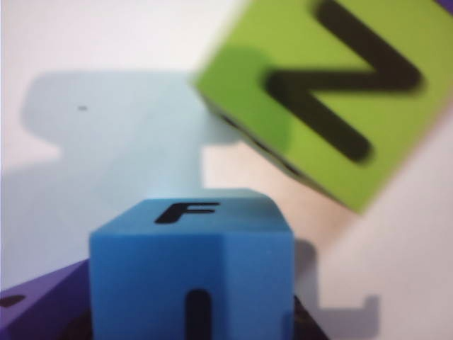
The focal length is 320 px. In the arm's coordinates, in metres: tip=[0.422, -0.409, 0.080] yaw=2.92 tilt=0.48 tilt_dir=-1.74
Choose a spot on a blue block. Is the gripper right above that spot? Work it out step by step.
Blue block: at (185, 269)
Where the gripper would land: (201, 299)
Error right in the image: about -0.001 m
Error up in the image: about 0.016 m
Image right, in the arm's axes = (cos(yaw), sin(yaw)) = (cos(2.92), sin(2.92)) = (-0.976, 0.220)
Image up, in the arm's axes = (-sin(yaw), cos(yaw)) = (-0.220, -0.976)
Move = error right * image right + error up * image up = -0.001 * (-0.976, 0.220) + 0.016 * (-0.220, -0.976) = (-0.003, -0.016) m
New position = tip + move = (0.422, -0.409) + (-0.003, -0.016) = (0.419, -0.425) m
Length of the move = sqrt((-0.003)^2 + (-0.016)^2) = 0.016 m
Lined up (within 0.02 m)? 0.016 < 0.02, so yes
